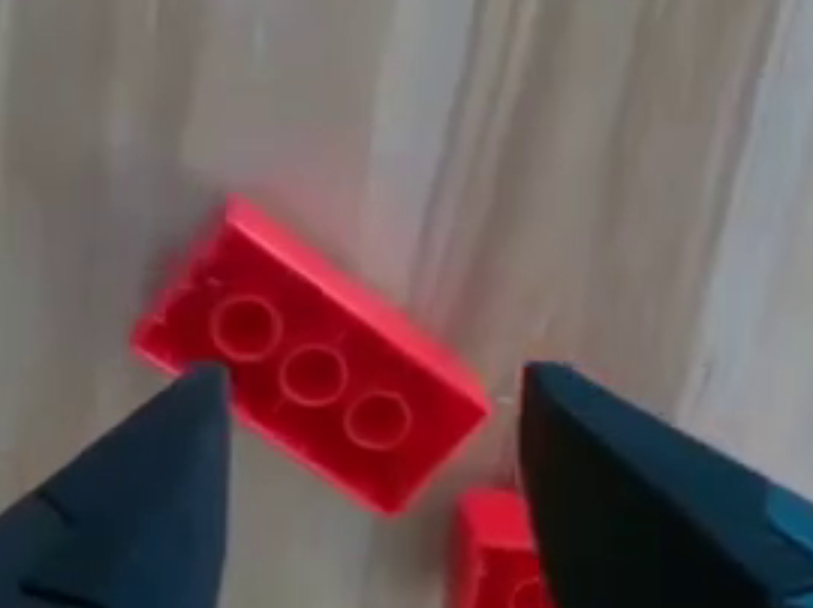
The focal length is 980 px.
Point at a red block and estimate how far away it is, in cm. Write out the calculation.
Location: (356, 395)
Endpoints: (181, 269), (443, 456)
Apparent size = sqrt((443 - 181)^2 + (456 - 269)^2) = 322 px
Real size ≈ 6.3 cm
Depth = focal length * real size / apparent size = 980 * 6.3 / 322 = 19.2 cm
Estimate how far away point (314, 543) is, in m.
0.223
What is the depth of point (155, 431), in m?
0.086
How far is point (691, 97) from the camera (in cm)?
19.6
